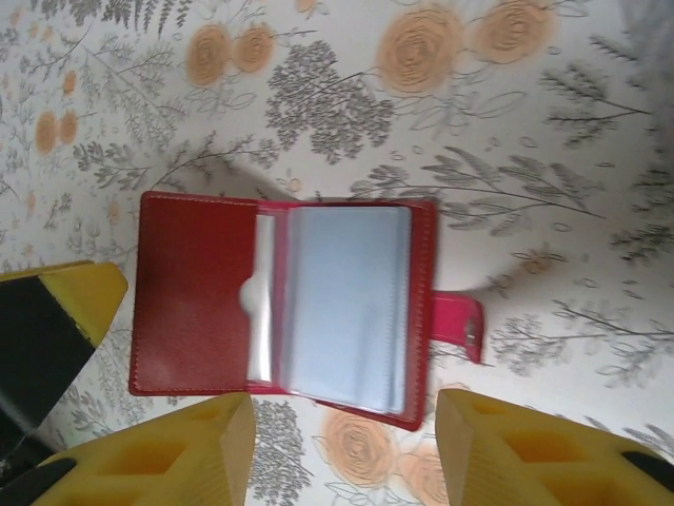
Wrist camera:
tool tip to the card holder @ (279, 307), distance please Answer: 13.6 centimeters
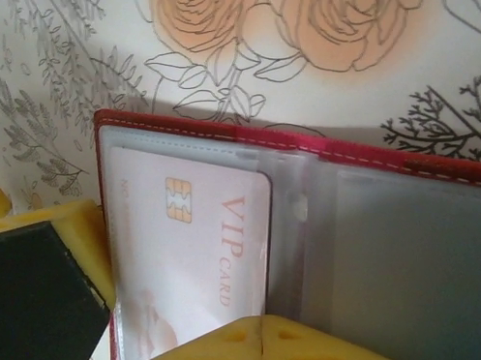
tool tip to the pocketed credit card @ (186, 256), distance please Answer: 3.1 centimeters
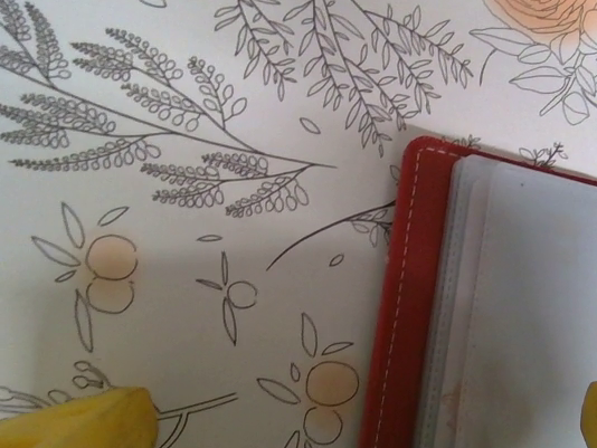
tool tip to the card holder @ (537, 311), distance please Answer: 4.8 centimeters
